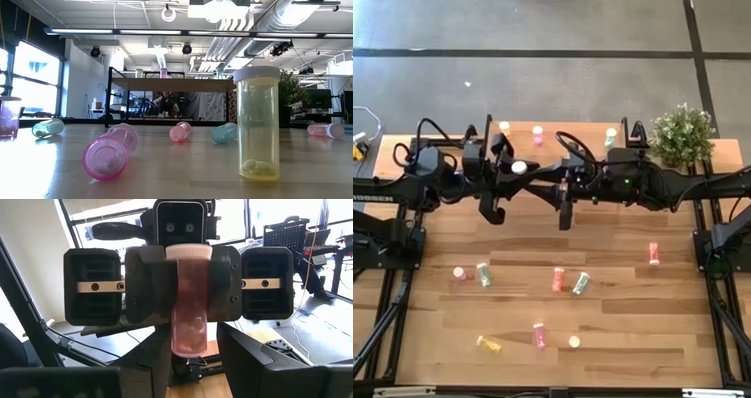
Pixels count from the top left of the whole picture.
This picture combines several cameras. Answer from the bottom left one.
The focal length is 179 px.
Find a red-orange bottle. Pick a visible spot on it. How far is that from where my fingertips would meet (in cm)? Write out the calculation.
Where the fingertips would meet: pixel (197, 328), depth ~ 10.9 cm
Red-orange bottle: pixel (188, 323), depth ~ 11.7 cm
Ahead = object depth - fingertip depth = 11.7 - 10.9 = 0.8 cm
Right of the fingertips ~ -0.5 cm
Down from the fingertips ~ -0.2 cm
Distance = sqrt(ahead**2 + right**2 + down**2) = sqrt(0.8**2 + (-0.5)**2 + (-0.2)**2) = 1.0 cm
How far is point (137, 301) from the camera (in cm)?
13.0
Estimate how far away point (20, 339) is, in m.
1.21
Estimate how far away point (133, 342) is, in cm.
84.6
